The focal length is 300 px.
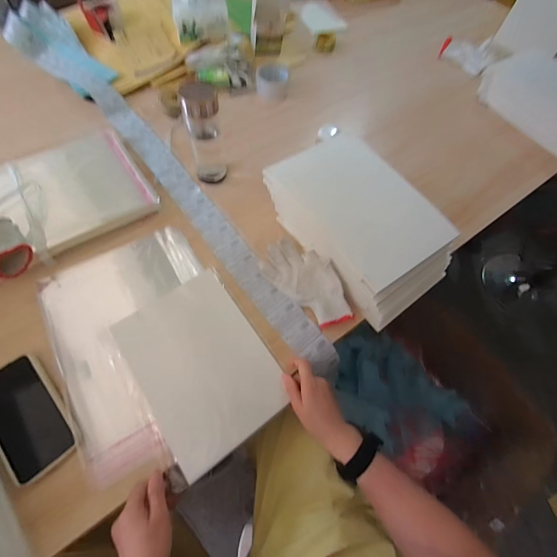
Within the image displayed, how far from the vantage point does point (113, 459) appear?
16.30 inches

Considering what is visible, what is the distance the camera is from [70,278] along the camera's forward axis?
0.516m

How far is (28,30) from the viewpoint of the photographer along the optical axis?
0.762 meters

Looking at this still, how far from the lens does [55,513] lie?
38.1 centimetres

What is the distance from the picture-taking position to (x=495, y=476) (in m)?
0.850

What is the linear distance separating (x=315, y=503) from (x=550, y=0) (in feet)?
4.662

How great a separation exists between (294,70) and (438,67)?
0.462m

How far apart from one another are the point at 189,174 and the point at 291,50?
564mm

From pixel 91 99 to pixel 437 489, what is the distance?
1380mm

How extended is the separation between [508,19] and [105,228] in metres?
1.353

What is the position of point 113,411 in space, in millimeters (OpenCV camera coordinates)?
(-245, 196, 452)

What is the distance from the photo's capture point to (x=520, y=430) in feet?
2.786

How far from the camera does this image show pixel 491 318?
1.485 meters

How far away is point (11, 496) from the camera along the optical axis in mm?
392

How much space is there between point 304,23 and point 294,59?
24.2 cm

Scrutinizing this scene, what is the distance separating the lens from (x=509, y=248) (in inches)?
55.73

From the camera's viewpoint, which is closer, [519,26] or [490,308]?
[519,26]

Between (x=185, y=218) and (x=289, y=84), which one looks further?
(x=289, y=84)

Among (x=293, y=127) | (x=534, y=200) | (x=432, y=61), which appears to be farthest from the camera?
(x=534, y=200)

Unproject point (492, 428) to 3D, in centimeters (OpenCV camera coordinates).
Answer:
(62.8, 43.7, 90.2)

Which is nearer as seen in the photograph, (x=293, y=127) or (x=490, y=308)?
(x=293, y=127)

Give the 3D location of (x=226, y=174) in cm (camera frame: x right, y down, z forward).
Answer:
(-11.6, -22.9, 65.1)

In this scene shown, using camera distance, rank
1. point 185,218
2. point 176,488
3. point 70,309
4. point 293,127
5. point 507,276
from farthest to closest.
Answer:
point 507,276, point 293,127, point 185,218, point 70,309, point 176,488
